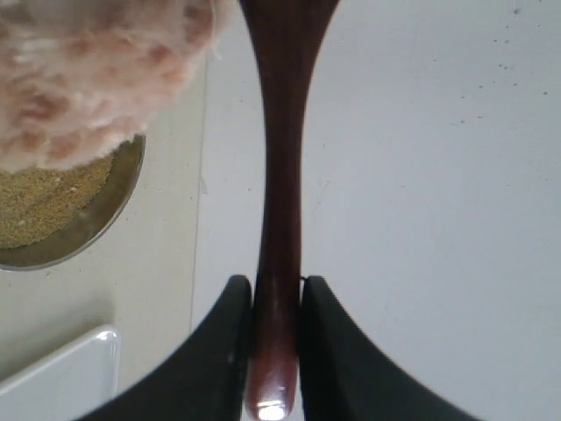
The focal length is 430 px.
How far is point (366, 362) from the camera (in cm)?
7.7
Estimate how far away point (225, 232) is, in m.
0.521
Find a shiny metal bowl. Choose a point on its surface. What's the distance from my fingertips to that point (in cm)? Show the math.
Where the fingertips would meet: at (277, 307), depth ≈ 12.0 cm
Shiny metal bowl: at (68, 241), depth ≈ 28.6 cm
Forward = object depth - fingertip depth = 28.6 - 12.0 = 16.6 cm
Right of the fingertips ≈ -13.7 cm
Down from the fingertips ≈ 0.0 cm
Straight-line distance = √(forward² + right² + down²) = √(16.6² + (-13.7)² + 0.0²) = 21.5 cm
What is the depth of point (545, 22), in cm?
32.7
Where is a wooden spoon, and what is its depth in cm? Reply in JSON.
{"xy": [287, 28], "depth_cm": 9.5}
